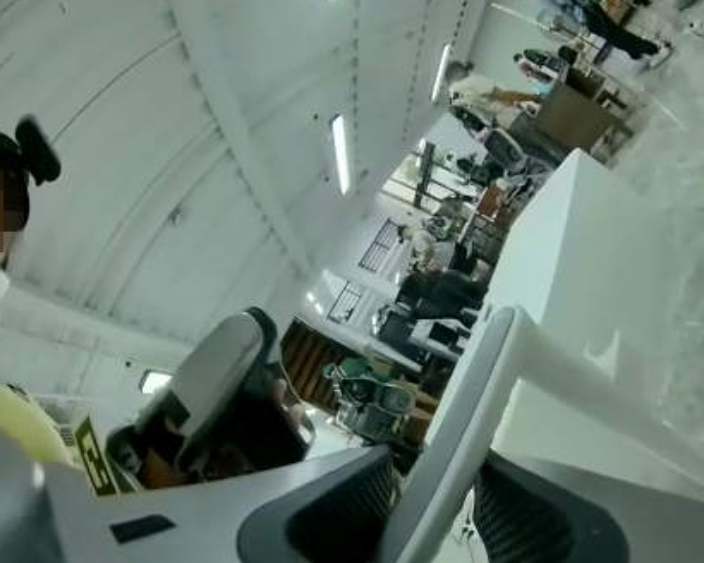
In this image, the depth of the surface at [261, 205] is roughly 289 centimeters.
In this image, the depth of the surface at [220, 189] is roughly 237 centimeters.
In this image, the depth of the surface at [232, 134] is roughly 205 centimeters.
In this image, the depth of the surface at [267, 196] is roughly 274 centimeters.
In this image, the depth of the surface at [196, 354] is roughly 14 centimeters.
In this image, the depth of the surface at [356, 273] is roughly 436 centimeters.
